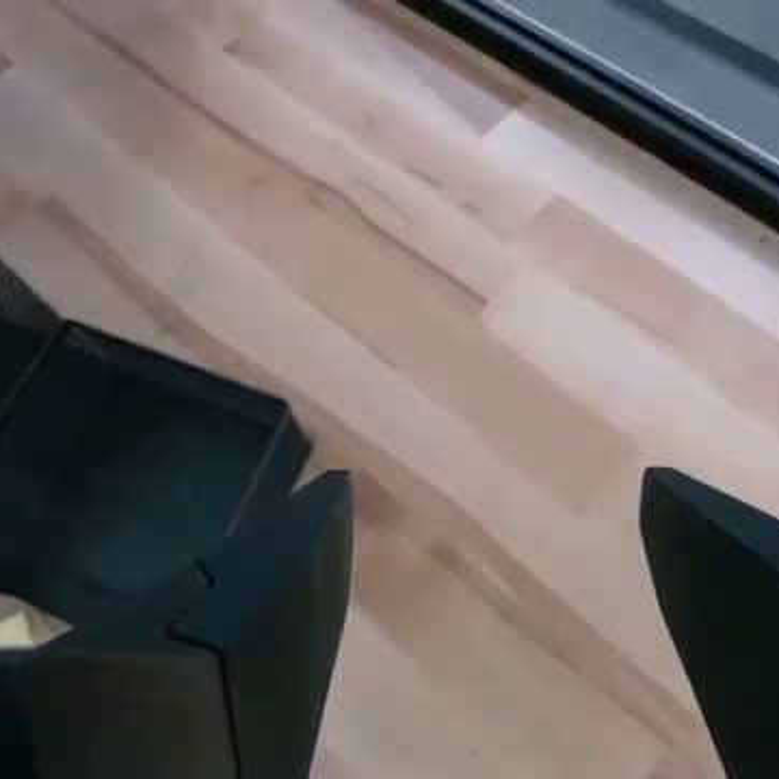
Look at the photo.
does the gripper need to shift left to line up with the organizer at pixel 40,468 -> yes
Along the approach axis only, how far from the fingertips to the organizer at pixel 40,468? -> Around 16.6 cm to go.
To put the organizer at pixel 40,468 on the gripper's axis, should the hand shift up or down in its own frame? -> Shift down.
